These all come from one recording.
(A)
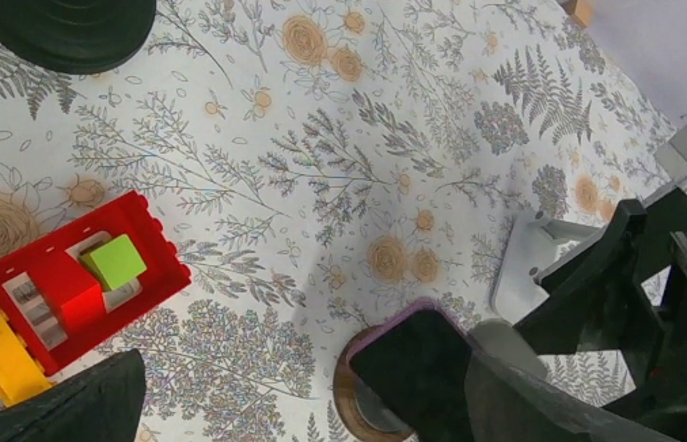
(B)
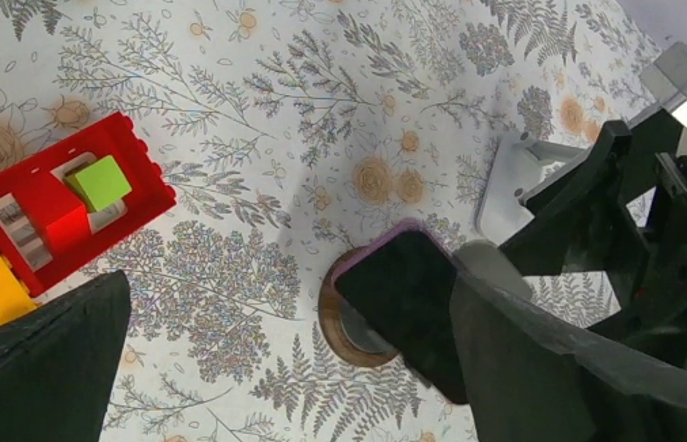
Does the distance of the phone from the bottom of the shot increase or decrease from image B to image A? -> Decrease
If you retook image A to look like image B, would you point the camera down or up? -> Down
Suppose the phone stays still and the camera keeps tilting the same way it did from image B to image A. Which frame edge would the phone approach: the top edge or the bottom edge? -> The bottom edge
